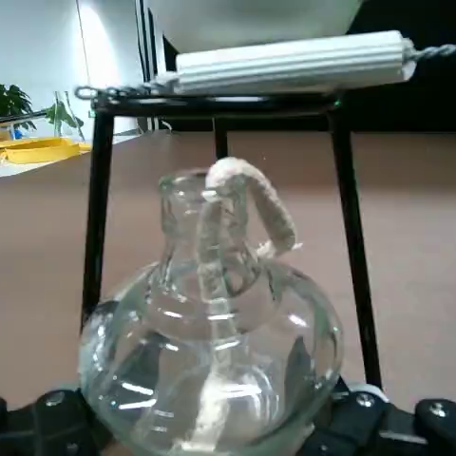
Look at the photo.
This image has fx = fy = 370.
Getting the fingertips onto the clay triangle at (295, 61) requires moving 2.2 cm to the right, 10.0 cm up and 5.6 cm back.
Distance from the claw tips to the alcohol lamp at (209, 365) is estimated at 5.4 cm.
